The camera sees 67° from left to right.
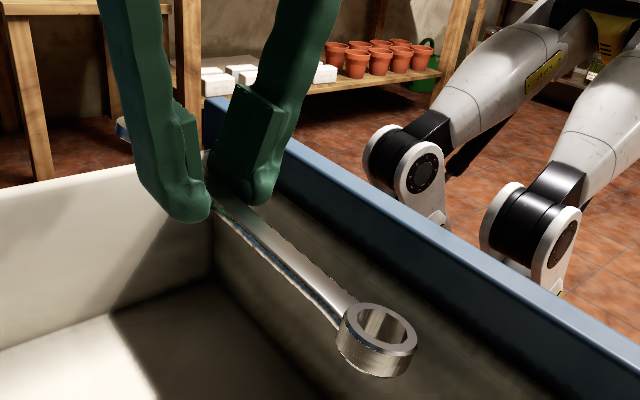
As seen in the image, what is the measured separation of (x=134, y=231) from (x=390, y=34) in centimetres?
284.0

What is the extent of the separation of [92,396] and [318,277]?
18.2 centimetres

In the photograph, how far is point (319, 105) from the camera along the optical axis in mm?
2460

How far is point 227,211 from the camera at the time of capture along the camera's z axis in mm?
172

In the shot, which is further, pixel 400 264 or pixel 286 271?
pixel 400 264

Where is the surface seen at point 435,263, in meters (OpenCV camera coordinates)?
(0.048, 0.026, 0.202)

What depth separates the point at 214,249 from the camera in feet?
1.136

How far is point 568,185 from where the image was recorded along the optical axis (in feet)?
1.981

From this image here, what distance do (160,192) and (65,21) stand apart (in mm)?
1961

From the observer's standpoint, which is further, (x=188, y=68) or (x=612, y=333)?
(x=188, y=68)

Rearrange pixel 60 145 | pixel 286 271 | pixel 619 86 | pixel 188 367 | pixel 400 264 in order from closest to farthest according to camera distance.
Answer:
pixel 286 271
pixel 400 264
pixel 188 367
pixel 619 86
pixel 60 145

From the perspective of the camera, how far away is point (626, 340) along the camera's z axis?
16.1 centimetres

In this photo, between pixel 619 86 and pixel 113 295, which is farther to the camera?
pixel 619 86

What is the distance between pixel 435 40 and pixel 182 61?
2.142 meters

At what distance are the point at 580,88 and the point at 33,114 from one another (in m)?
2.588

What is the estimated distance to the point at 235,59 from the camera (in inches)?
86.20

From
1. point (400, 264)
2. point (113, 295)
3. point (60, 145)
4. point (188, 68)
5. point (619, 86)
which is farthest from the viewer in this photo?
point (60, 145)

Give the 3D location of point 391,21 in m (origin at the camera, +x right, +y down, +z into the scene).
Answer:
(0.419, -1.047, 2.858)

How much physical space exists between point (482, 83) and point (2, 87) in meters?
1.670

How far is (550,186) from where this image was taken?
0.609 meters

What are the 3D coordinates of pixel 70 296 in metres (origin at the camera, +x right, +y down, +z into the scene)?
(-0.149, 0.058, 0.291)

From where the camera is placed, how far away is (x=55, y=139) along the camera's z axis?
5.831ft

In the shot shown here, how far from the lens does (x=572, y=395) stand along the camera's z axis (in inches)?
6.61
